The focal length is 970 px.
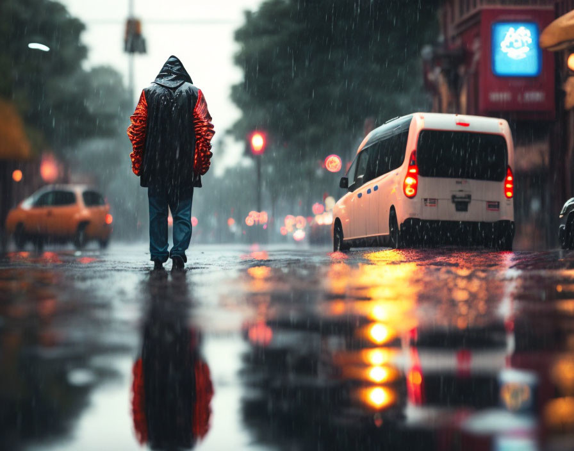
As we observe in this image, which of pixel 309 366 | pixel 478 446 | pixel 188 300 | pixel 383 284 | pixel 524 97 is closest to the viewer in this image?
pixel 478 446

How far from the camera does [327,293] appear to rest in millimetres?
6992

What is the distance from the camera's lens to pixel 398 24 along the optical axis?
31.5 m

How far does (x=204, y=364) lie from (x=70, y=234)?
23.8 meters

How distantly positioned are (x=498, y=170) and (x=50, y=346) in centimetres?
1076

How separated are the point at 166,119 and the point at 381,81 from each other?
24.9 metres

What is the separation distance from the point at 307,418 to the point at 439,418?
0.43 metres

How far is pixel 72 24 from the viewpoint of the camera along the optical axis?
4328 cm

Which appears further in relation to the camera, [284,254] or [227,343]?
[284,254]

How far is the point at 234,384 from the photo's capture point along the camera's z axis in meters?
3.74

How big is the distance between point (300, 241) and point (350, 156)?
61.7 ft

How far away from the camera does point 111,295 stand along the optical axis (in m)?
6.93

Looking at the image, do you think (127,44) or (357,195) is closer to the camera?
(357,195)

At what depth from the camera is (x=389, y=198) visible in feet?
47.4

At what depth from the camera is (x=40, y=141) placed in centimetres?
4100

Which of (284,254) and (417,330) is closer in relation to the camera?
(417,330)

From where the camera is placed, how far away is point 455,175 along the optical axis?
46.4ft

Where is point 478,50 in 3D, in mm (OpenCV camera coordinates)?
(5268, -4809, 26828)

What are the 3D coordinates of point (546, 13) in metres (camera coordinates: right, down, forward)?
(6.71, -5.47, 25.16)

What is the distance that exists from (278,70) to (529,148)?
11925 millimetres

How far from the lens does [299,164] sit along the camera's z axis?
46812mm

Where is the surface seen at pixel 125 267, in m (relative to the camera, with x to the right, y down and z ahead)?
(-1.70, 0.44, 10.30)

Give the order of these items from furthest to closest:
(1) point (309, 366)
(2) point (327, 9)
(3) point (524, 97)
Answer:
(2) point (327, 9), (3) point (524, 97), (1) point (309, 366)
